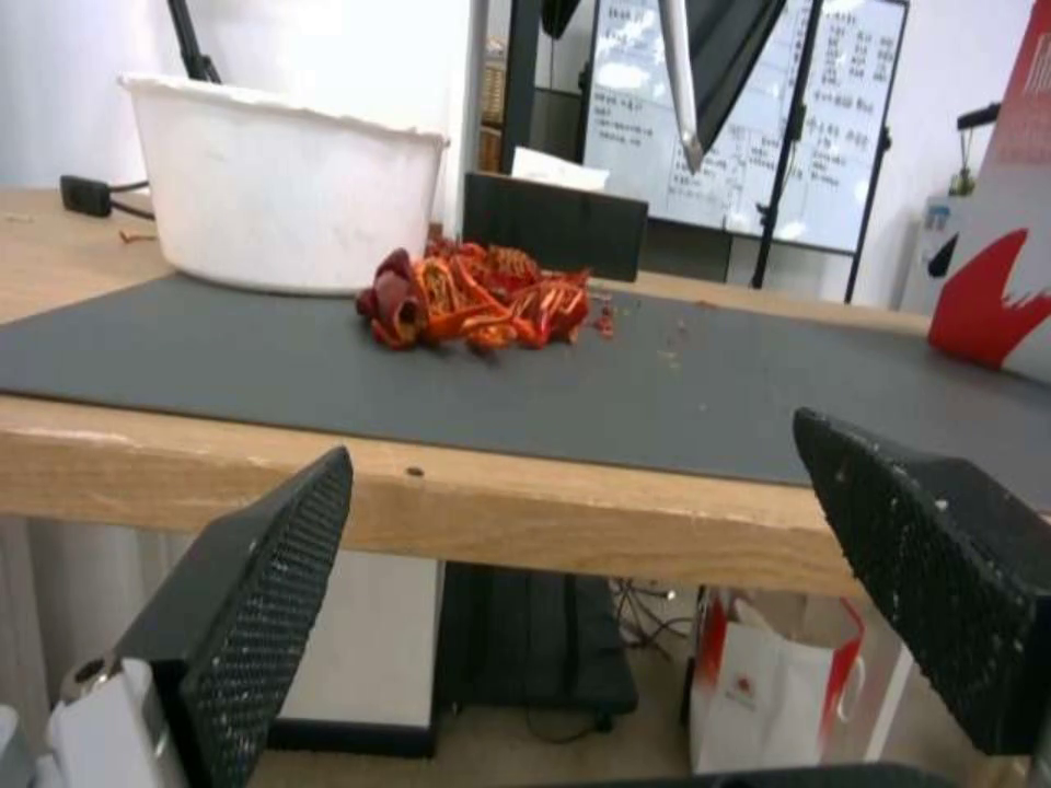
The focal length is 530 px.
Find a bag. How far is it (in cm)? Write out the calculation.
Pixel: (778, 660)
Edges: (693, 679), (859, 692)
Apparent size = √((859 - 693)² + (692 - 679)²) = 167 px
Actual size ≈ 30.8 cm
Depth = focal length · actual size / apparent size = 530 · 30.8 / 167 = 97.7 cm
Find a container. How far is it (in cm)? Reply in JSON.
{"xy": [283, 195], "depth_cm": 32.7}
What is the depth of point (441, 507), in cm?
17.5
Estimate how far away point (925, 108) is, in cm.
258.3
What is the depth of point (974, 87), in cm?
255.8
